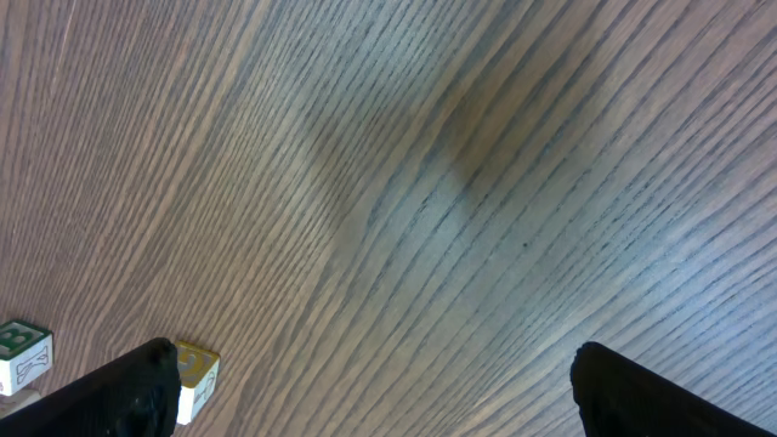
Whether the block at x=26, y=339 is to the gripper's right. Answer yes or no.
no
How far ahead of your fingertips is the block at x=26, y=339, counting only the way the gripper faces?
12.7 cm
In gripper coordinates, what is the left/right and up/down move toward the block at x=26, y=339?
left: 23.8 cm, then down: 10.9 cm
